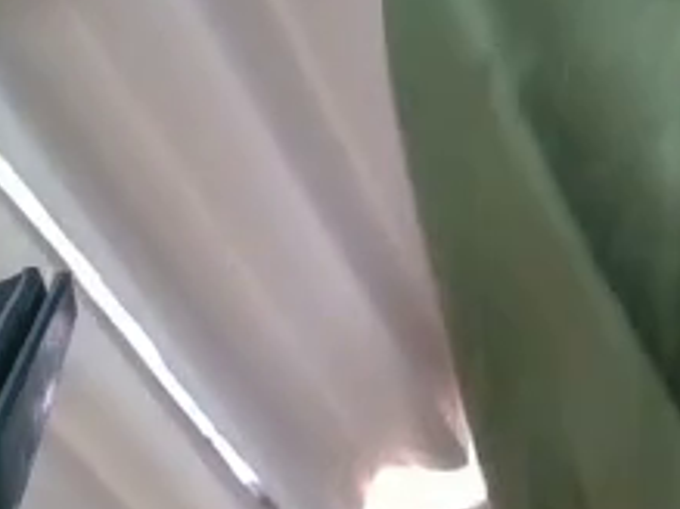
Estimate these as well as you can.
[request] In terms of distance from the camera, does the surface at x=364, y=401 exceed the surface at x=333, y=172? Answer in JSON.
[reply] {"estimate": true}
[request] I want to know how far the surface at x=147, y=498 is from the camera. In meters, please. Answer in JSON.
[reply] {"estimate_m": 1.097}
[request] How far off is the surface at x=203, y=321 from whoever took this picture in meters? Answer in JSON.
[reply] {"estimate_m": 0.997}
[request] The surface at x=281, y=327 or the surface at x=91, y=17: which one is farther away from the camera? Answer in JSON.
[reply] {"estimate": "surface at x=281, y=327"}
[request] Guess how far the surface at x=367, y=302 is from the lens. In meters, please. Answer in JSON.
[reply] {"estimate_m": 1.082}
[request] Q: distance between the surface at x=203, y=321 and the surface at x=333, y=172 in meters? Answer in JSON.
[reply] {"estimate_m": 0.194}
